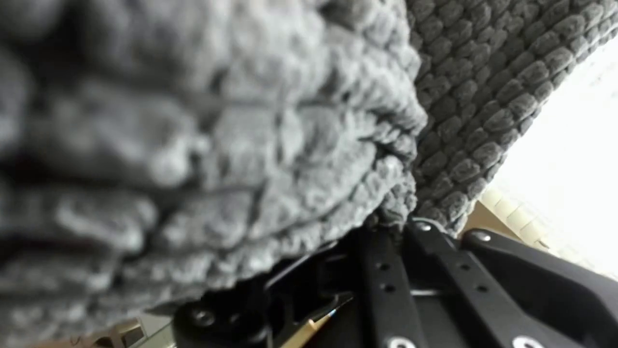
farther from viewpoint the point at (574,310) vs the point at (413,237): the point at (413,237)
nearest pick (the point at (372,279), the point at (498,250)): the point at (372,279)
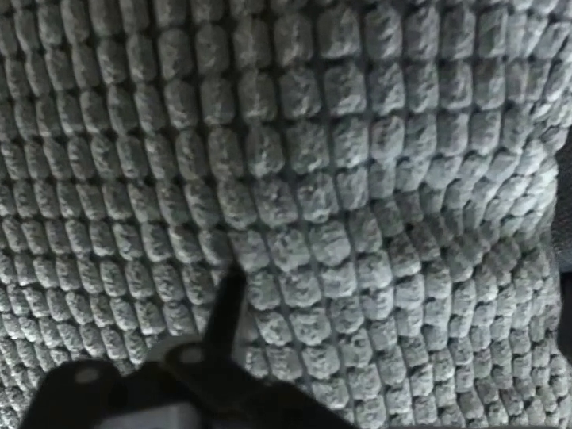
farther from viewpoint the point at (424,409) vs the point at (541,53): the point at (424,409)
nearest pick (the point at (147,228), the point at (349,28)): the point at (349,28)
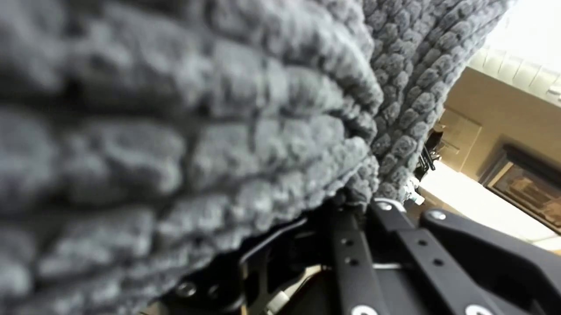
nearest pick (the point at (514,297), the point at (367,221)): the point at (514,297)
